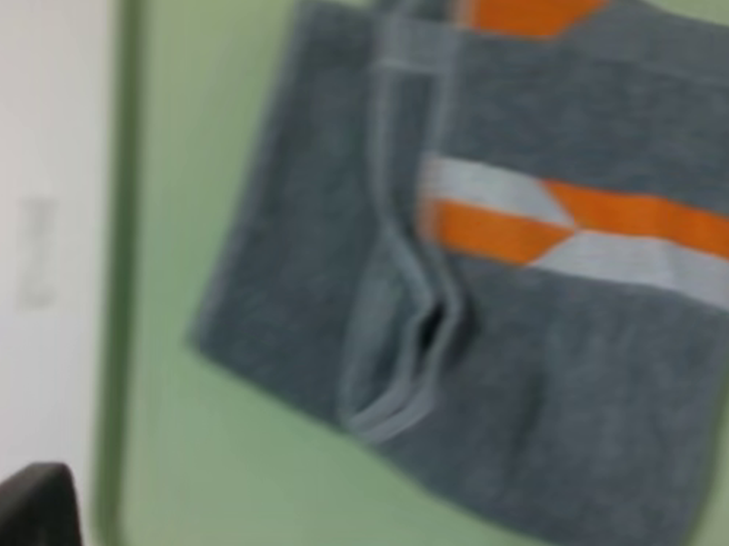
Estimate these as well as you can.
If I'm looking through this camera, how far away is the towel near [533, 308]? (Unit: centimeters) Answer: Around 30.1 centimeters.
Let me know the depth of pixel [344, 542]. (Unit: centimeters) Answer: Close to 31.9 centimeters.
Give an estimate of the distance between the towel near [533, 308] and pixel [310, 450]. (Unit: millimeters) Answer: About 95 millimeters.
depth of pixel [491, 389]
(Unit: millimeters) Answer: The depth is 296 millimeters.
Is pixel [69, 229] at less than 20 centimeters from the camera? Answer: No
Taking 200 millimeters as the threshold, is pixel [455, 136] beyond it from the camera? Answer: Yes
